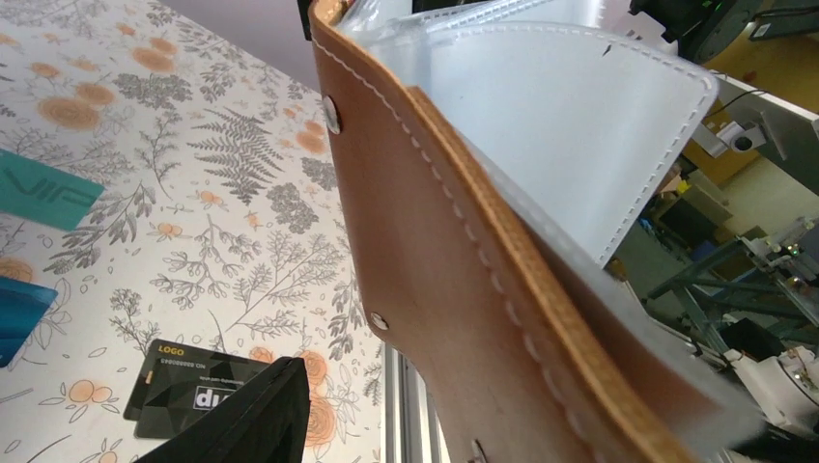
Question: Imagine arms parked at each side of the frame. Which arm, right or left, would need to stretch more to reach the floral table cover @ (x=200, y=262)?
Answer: right

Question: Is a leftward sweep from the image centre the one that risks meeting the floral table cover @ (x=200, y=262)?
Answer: yes

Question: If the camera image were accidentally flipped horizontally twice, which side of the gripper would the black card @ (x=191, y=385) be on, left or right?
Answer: left

